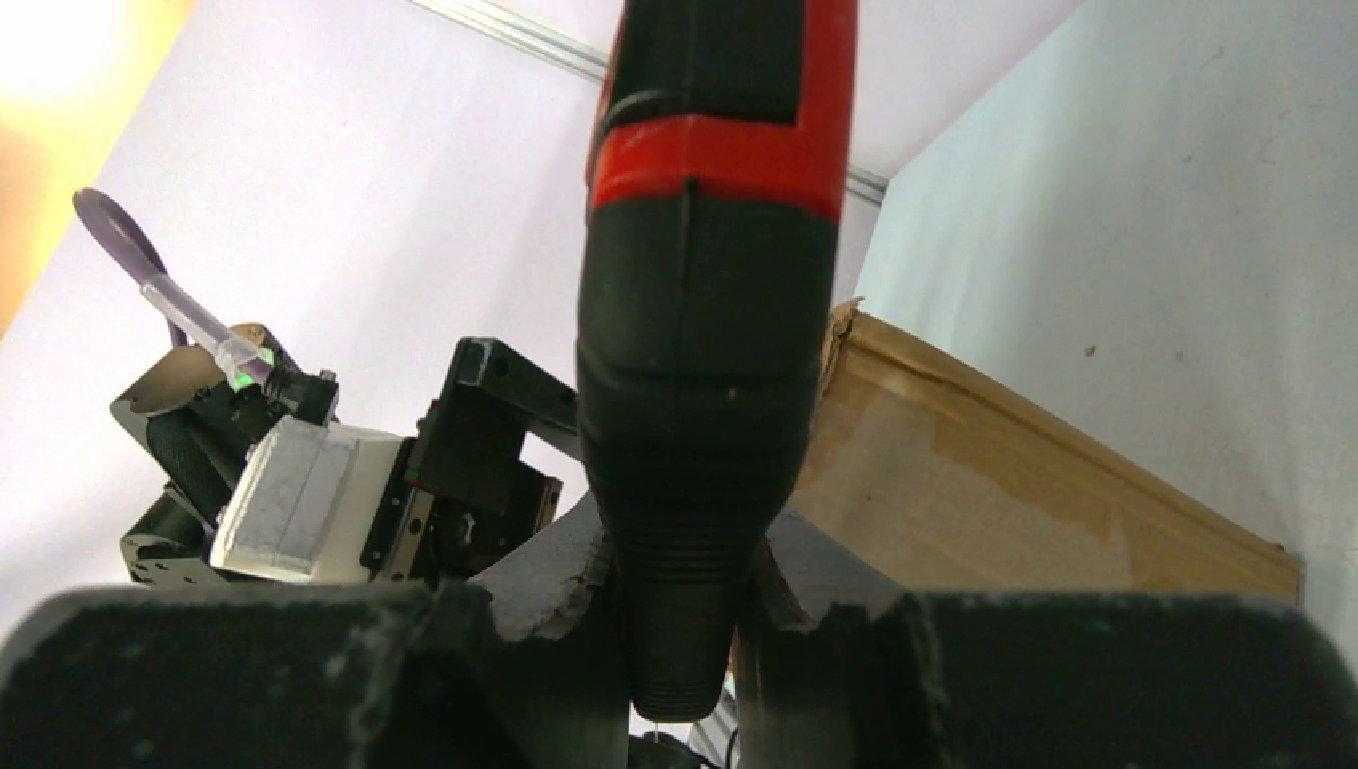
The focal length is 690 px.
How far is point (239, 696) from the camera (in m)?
0.032
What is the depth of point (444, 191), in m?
0.902
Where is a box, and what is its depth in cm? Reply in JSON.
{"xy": [960, 487], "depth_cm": 21.4}
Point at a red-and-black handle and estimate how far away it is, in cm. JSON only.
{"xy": [719, 152], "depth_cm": 5.6}
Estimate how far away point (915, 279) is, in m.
0.737
